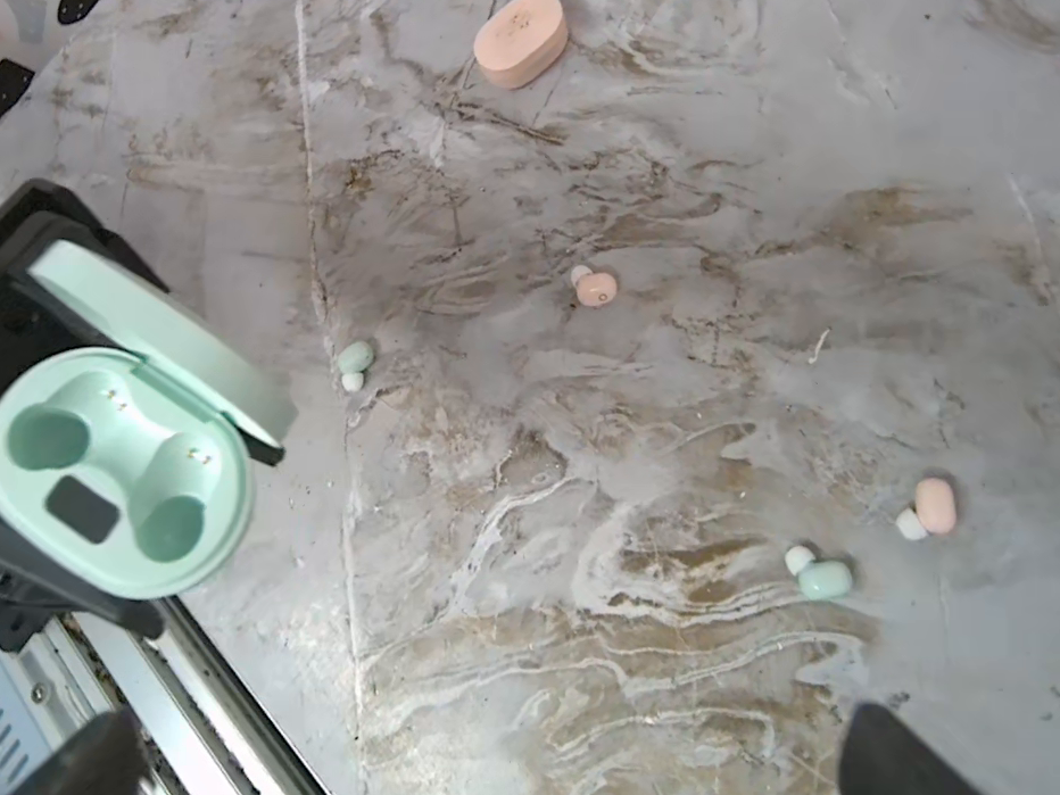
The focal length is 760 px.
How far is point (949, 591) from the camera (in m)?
0.322
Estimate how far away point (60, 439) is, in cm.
17.0
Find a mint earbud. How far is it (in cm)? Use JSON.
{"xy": [356, 361], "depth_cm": 43.8}
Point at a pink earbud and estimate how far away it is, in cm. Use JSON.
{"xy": [594, 286], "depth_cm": 40.6}
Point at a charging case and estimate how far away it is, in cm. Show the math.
Location: (119, 477)
Endpoints: (25, 373), (248, 518)
Apparent size = sqrt((248 - 25)^2 + (518 - 373)^2) = 266 px
Actual size ≈ 5.9 cm
Depth = focal length * actual size / apparent size = 760 * 5.9 / 266 = 16.9 cm
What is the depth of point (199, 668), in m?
0.420
